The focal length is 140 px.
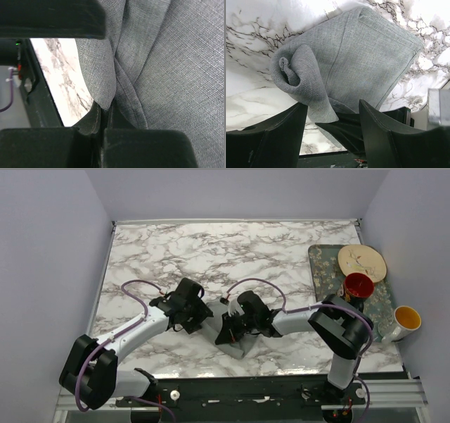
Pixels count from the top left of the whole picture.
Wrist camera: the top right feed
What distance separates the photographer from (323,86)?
0.501 ft

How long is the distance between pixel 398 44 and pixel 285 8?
0.554 feet

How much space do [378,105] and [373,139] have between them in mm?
202

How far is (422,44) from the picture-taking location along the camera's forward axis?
0.24 meters

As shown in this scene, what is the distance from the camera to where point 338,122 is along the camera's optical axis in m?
0.20

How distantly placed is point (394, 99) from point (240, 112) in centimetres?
30.5

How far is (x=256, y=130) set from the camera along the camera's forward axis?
7.1cm

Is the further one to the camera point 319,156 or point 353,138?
point 319,156

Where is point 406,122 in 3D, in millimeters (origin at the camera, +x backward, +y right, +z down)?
(-170, 85, 47)

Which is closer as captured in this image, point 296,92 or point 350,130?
point 296,92

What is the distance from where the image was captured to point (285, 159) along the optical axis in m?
0.09

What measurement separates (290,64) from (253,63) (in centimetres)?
4.1

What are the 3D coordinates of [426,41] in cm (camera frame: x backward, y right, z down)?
(-26.1, 16.8, -8.5)

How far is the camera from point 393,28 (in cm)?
19.6

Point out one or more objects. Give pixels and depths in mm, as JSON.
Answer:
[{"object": "napkin", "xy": [366, 59], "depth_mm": 208}]

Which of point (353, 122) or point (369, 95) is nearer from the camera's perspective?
point (353, 122)

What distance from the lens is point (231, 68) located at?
13.8cm

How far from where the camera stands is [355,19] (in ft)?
0.54
